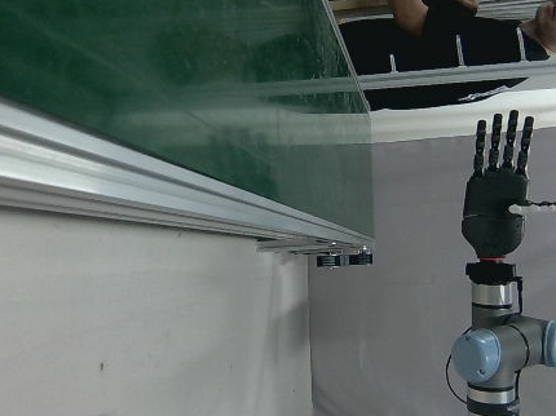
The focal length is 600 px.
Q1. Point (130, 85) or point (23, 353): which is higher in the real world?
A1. Point (130, 85) is higher.

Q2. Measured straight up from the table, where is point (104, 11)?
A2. It's 0.206 m up.

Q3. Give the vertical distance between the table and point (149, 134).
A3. It's 0.204 m up.

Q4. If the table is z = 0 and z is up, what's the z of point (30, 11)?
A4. It's 0.206 m up.

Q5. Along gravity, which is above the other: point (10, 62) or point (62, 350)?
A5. It's point (10, 62).

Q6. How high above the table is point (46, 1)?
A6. Its height is 0.206 m.

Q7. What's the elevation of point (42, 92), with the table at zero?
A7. Its height is 0.205 m.

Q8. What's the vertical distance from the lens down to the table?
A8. It's 0.308 m up.

